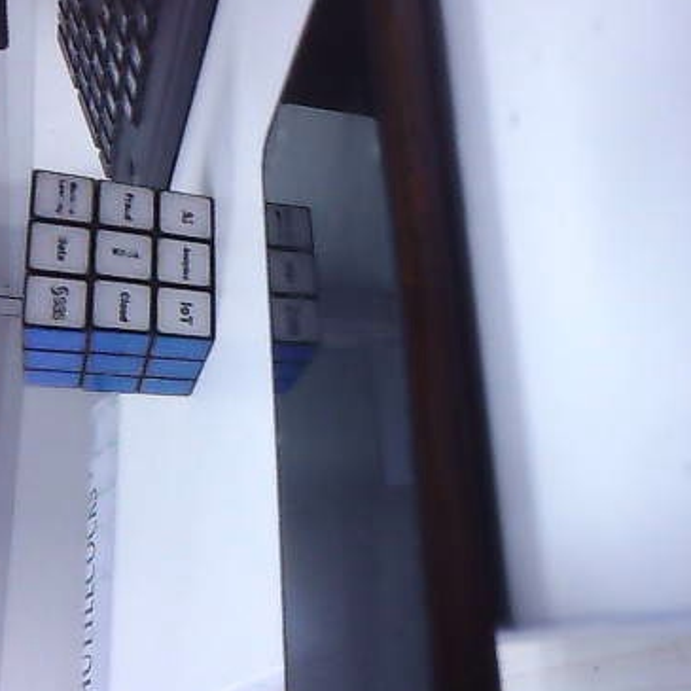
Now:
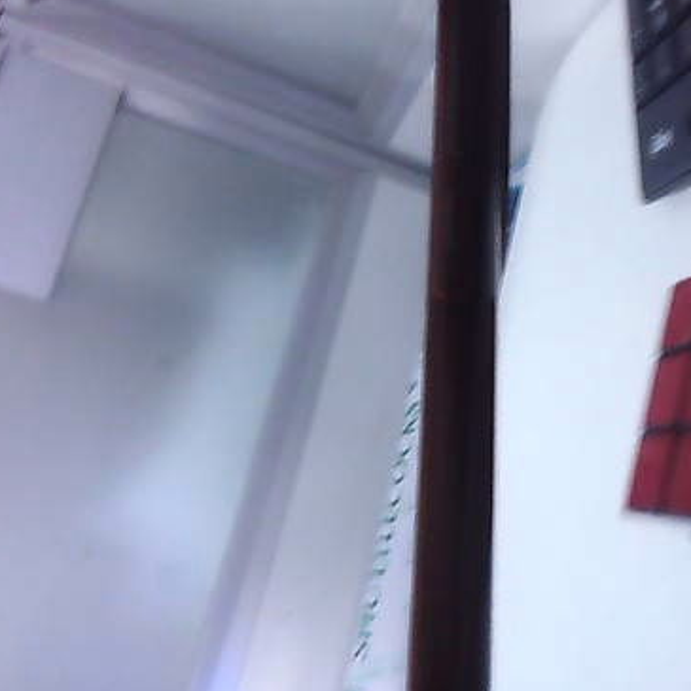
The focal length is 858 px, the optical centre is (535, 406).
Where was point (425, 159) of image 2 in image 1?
hidden
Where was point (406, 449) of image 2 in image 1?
[92, 531]
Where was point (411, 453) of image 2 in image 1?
[97, 530]
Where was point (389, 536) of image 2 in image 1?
[92, 608]
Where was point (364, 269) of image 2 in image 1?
[34, 399]
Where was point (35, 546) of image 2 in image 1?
out of view
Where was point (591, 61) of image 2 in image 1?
hidden
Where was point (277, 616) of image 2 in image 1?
out of view
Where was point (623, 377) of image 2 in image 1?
hidden
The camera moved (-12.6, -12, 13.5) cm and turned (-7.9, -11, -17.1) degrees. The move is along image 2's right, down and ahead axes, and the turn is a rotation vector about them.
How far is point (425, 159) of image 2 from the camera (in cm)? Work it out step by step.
Match in image 1: hidden, so can't triangulate
Estimated depth ≈ 74.5 cm
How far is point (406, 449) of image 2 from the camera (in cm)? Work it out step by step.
Match in image 1: (92, 531)
Lens distortion: small
With the camera's turn undone = (92, 531) rotated by (7.9, 11, 17.1) degrees = (284, 307)
Shift in y = 307 − 449 = -142 px
Pixels from centre = 307 − 406 = -99 px
Depth = (focal length × move down − pixels from centre × move ahead) ÷ shift = (858 × (-12) − (-99) × 13.5) ÷ (-142) = (-10296 − (-1336.5)) ÷ (-142) = -8959.5 ÷ (-142) = 63.1 cm
